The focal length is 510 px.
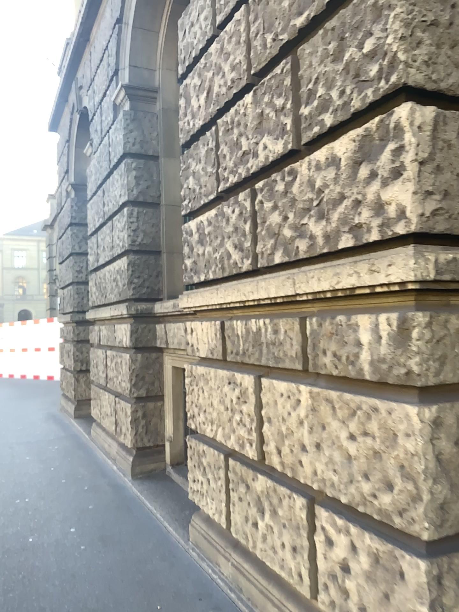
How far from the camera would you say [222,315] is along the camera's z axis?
315 centimetres

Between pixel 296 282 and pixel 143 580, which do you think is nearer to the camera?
pixel 296 282

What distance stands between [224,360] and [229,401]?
0.83ft

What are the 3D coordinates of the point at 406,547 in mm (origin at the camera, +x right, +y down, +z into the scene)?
(618, 862, 1776)

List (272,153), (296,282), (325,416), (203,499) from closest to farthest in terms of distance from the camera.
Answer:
(325,416), (296,282), (272,153), (203,499)

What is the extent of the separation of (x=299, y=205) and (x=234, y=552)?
206 centimetres

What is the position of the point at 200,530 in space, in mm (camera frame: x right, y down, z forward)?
(-192, 1603, 3543)

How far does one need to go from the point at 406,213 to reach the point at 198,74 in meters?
2.22

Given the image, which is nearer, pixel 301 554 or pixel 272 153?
pixel 301 554

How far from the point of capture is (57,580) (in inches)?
127

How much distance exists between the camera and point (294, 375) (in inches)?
95.4

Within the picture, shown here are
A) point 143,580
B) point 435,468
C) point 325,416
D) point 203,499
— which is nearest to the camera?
point 435,468

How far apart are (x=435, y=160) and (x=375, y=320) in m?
0.59

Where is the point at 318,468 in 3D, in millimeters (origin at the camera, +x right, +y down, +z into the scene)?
(388, 734, 2217)

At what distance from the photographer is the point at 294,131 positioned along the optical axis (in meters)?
2.38

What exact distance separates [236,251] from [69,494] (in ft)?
10.4

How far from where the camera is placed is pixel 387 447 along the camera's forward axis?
181 centimetres

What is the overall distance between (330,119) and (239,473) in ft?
6.48

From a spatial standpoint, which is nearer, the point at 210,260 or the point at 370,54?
the point at 370,54

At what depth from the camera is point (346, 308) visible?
2.08 meters

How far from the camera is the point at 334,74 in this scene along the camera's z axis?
2080 millimetres

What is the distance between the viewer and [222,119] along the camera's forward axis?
3.11m

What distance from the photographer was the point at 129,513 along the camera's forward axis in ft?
13.8
